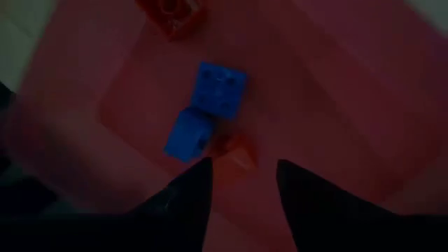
Would the small blue block located at x=220, y=81 remain out ahead of the end effector after it moves 0.03 m forward?
Yep
The small blue block located at x=220, y=81: how far above or below the gripper axis, as the wrist camera sees it? Use m. Tell me briefly.
About 0.031 m up.
Measure the sideways offset of the small blue block located at x=220, y=81 from the jaws. Use m. Reply in plain English.
Roughly 0.015 m left for the small blue block located at x=220, y=81.
